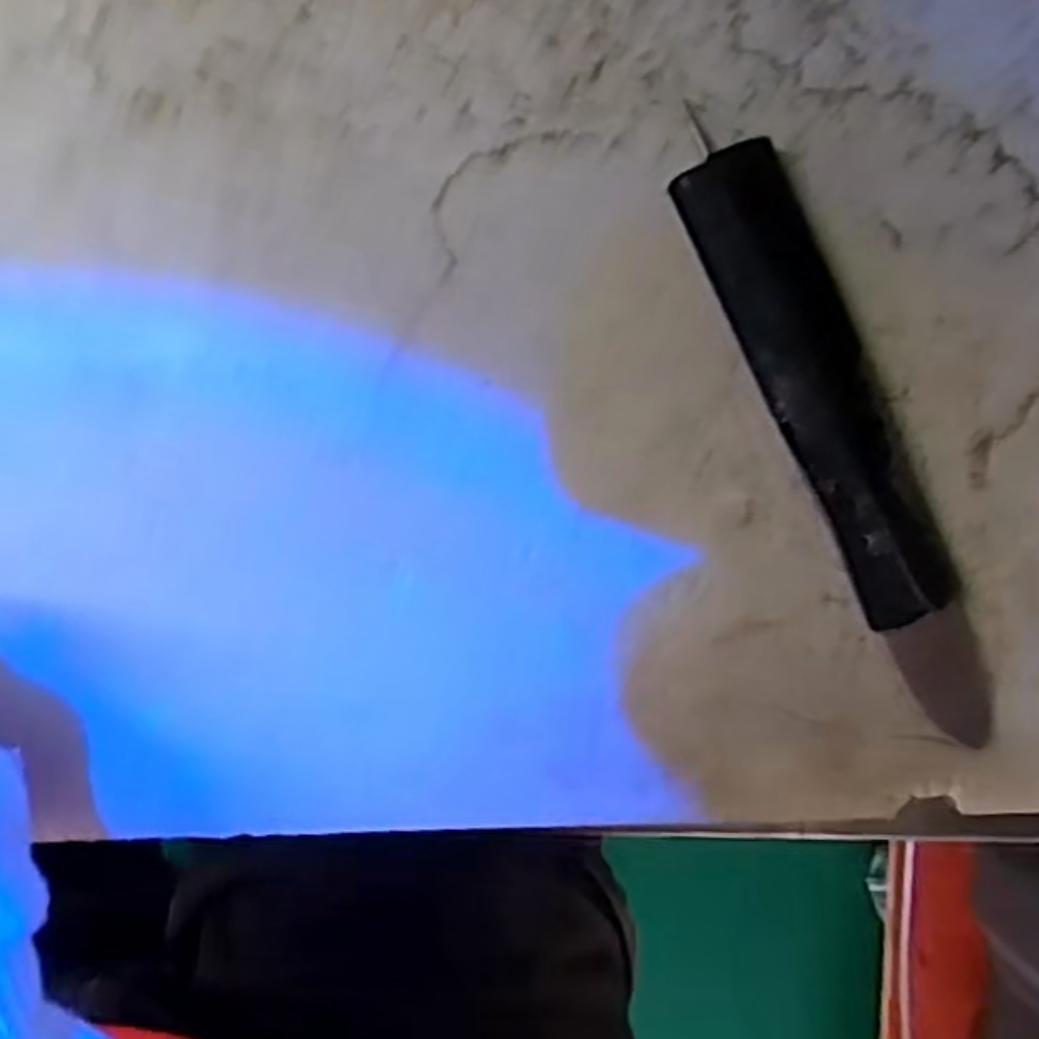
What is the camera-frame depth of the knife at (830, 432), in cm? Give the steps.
Edge pixels: (692, 115), (980, 744)
Real span parallel to the image plane ~ 18.1 cm
Span in the image = sqrt((980 - 692)**2 + (744 - 115)**2) = 692 px
Focal length ~ 1080 px
Distance = focal length * real span / span in the image = 1080 * 18.1 / 692 = 28.2 cm
